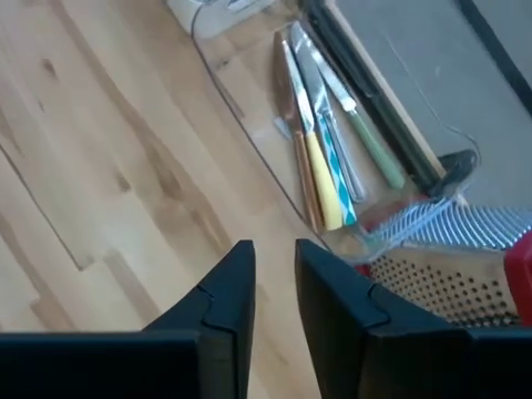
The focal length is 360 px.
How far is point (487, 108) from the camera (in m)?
1.420
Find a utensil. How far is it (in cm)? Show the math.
Position in the image: (286, 100)
Edge pixels: (275, 34), (311, 227)
Span in the image = √((311 - 275)² + (227 - 34)²) = 196 px
Actual span ≈ 22.5 cm
Depth = focal length × actual span / span in the image = 360 × 22.5 / 196 = 41.3 cm
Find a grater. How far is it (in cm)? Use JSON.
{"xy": [495, 266], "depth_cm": 22.5}
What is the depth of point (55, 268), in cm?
35.8
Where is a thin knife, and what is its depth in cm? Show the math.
Position in the image: (304, 54)
Edge pixels: (296, 24), (354, 223)
Span in the image = √((354 - 296)² + (223 - 24)²) = 207 px
Actual span ≈ 23.7 cm
Depth = focal length × actual span / span in the image = 360 × 23.7 / 207 = 41.2 cm
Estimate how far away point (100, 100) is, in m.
0.380
